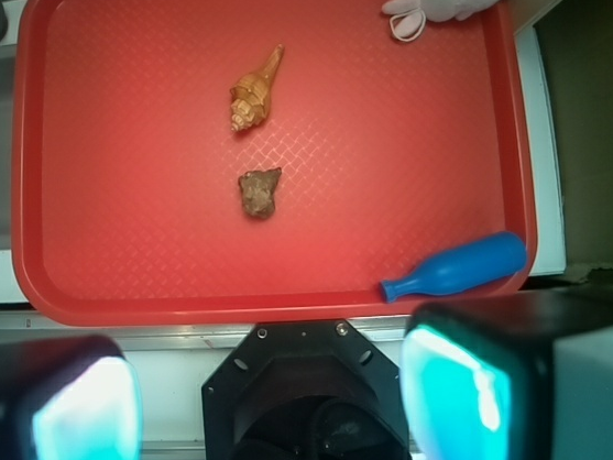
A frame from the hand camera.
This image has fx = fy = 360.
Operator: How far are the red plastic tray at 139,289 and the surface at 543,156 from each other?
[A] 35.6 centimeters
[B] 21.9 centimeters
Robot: [A] 35.6 centimeters
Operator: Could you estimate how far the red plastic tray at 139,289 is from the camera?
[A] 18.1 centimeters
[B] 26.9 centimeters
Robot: [B] 26.9 centimeters
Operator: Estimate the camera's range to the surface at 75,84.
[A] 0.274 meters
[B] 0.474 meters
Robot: [A] 0.274 meters
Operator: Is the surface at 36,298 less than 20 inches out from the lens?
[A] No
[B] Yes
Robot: [B] Yes
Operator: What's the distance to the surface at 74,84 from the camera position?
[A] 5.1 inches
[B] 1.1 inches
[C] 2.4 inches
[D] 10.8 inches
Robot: [D] 10.8 inches
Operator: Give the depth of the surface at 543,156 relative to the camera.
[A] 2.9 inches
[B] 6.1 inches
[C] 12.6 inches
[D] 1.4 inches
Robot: [C] 12.6 inches
